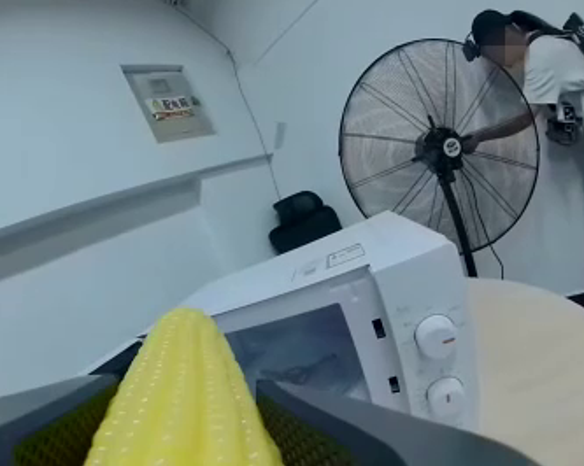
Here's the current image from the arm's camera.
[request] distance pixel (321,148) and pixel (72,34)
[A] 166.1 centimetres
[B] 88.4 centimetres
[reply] A
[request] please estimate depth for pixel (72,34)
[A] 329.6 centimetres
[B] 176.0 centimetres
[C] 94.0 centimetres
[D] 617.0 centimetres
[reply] C
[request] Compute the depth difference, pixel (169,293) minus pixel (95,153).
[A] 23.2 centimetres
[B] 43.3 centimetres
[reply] A
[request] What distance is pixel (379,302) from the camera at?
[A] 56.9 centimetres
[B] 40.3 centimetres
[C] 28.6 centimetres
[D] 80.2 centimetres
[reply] C
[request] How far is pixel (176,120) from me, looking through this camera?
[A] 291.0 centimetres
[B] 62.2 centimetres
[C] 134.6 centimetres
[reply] C
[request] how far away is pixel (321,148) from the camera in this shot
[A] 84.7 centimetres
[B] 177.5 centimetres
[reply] B
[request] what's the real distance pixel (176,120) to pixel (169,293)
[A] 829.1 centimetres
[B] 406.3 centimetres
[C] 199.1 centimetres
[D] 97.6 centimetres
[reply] D
